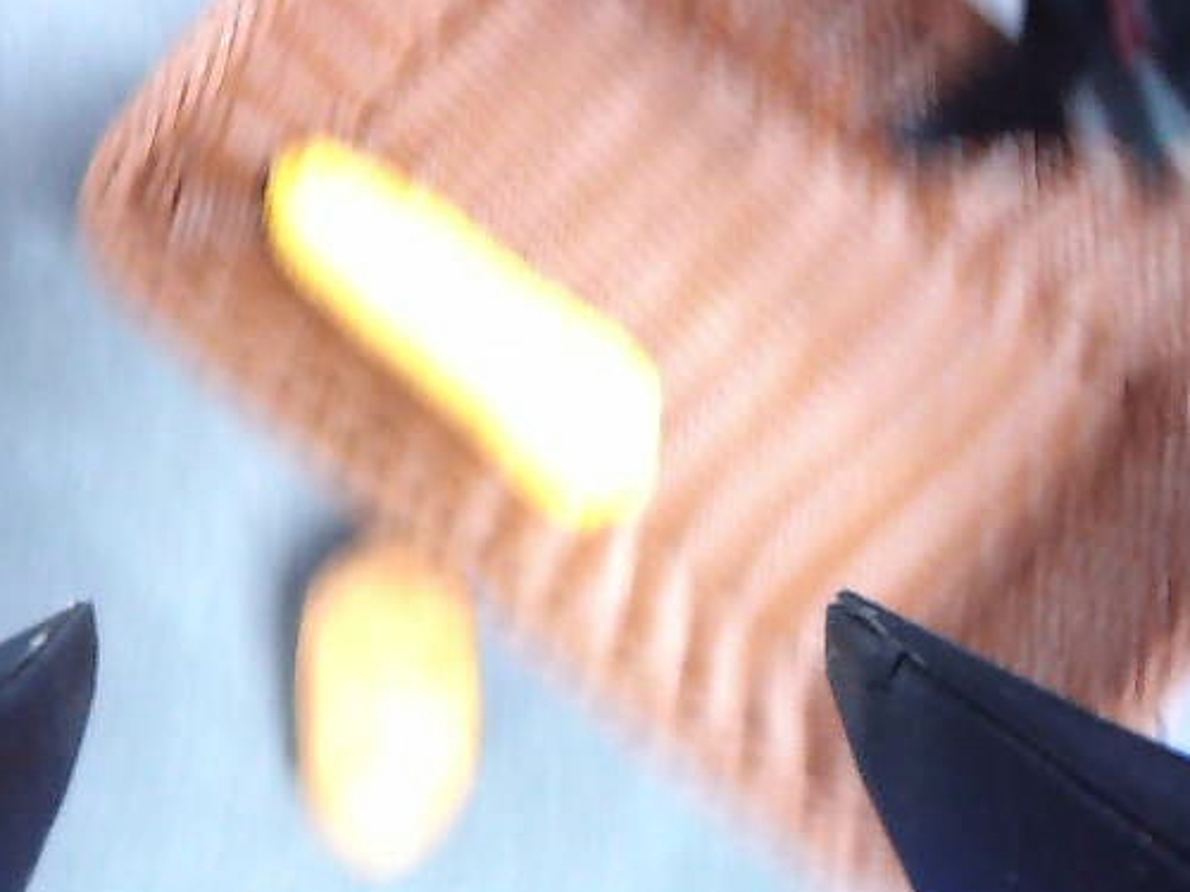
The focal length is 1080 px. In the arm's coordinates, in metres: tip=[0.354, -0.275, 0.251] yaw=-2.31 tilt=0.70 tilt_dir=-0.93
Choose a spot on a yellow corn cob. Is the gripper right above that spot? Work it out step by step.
Yellow corn cob: pixel (462, 329)
Where the gripper would land: (359, 720)
Offset right in the image ≈ 0.024 m
Offset up in the image ≈ 0.107 m
Image right, in the arm's axes = (cos(yaw), sin(yaw)) = (cos(-2.31), sin(-2.31)) = (-0.674, -0.739)
Image up, in the arm's axes = (-sin(yaw), cos(yaw)) = (0.739, -0.674)
Move = offset right · image right + offset up · image up = 0.024 · (-0.674, -0.739) + 0.107 · (0.739, -0.674) = (0.063, -0.090) m
Goal = tip + move = (0.354, -0.275) + (0.063, -0.090) = (0.417, -0.365) m
Distance to move = √(0.063² + (-0.090)²) = 0.110 m
Lined up (within 0.02 m)? 0.110 ≥ 0.02, so no
